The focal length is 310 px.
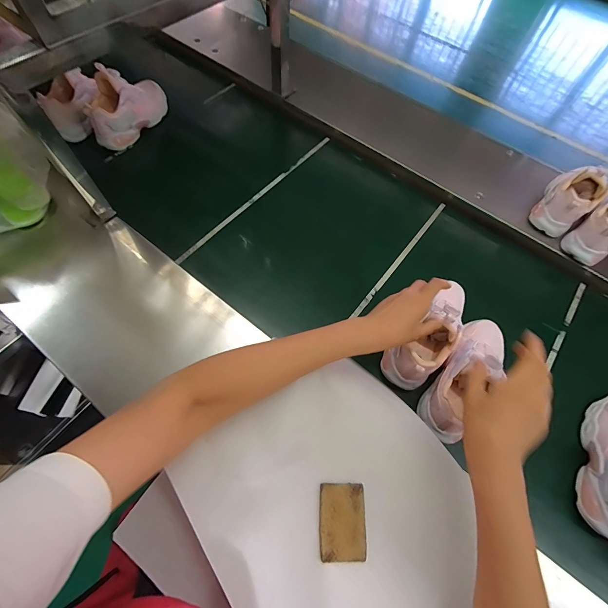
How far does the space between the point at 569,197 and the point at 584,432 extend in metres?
0.415

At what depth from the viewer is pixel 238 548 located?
0.310 meters

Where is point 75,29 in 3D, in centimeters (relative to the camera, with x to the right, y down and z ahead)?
(-29.2, -35.1, 40.0)

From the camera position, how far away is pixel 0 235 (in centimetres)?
57.5

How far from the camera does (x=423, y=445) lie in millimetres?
401

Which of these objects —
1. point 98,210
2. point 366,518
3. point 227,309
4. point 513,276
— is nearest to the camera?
point 366,518

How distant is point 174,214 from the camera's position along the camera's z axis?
3.446 feet

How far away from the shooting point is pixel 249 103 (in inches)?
36.20

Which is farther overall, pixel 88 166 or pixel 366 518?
pixel 88 166

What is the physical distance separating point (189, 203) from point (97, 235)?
0.336m

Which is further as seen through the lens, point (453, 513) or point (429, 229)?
point (429, 229)

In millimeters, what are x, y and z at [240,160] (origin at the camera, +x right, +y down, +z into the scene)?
(-220, -500, 1089)

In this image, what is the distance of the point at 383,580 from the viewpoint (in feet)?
1.084

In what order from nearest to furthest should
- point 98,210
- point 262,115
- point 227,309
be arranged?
point 98,210, point 262,115, point 227,309

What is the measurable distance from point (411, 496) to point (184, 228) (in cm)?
105.7

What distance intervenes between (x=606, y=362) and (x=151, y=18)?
3.870ft

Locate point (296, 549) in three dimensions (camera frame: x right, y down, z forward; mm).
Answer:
(-7, 259, 329)

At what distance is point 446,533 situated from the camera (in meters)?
0.356

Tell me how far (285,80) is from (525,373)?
2.626 ft

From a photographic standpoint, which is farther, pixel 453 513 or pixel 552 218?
pixel 552 218

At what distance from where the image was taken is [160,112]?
2.479 ft

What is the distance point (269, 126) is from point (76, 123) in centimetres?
53.2

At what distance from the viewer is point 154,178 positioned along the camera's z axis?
2.938 feet
